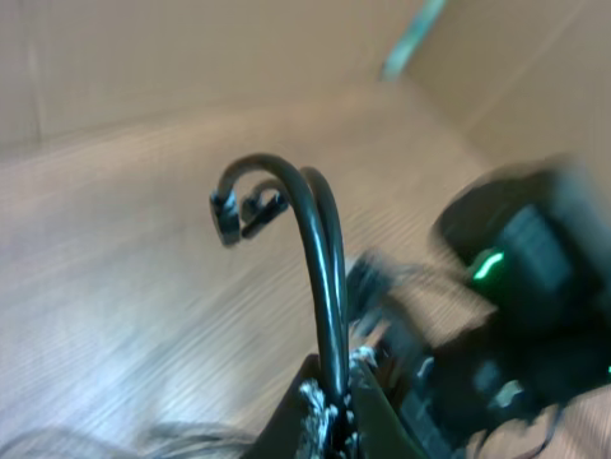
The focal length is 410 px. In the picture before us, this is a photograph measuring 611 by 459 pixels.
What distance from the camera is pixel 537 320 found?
195mm

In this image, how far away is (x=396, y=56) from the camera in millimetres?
887

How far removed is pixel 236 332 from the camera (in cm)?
46.8

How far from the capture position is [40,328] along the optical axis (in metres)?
0.403

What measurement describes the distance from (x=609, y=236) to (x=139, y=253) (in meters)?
0.443

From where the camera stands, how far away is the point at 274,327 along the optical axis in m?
0.488

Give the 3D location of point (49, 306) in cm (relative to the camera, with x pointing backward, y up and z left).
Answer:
(-41.5, -7.3, 24.3)

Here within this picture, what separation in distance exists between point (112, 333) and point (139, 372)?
48mm

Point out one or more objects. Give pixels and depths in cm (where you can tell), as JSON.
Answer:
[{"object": "pinched cable", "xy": [321, 260]}, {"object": "cardboard wall", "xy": [596, 77], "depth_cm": 67.7}, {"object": "plug", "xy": [246, 218]}]

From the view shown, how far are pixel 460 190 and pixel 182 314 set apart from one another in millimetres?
576

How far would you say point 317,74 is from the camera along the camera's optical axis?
75.7cm

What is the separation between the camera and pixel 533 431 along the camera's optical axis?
530mm

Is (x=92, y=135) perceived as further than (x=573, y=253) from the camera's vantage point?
Yes

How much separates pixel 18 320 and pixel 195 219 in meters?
0.205

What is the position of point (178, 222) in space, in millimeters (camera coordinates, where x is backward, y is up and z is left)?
(-520, 9, 153)

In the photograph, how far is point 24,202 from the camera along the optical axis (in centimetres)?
46.5

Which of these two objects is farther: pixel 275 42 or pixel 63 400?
pixel 275 42

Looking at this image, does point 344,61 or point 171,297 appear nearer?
point 171,297
